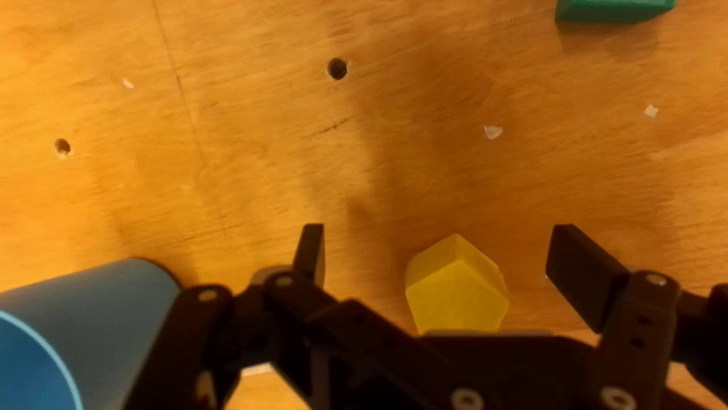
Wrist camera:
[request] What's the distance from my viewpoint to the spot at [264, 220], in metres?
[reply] 0.211 m.
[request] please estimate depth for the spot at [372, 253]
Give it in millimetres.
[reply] 203 mm.
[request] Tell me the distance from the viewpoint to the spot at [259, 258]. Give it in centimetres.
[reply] 21.5 cm.
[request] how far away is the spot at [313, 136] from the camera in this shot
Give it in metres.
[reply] 0.198 m.
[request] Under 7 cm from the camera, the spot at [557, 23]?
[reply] No.
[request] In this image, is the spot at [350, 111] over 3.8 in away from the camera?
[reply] Yes.
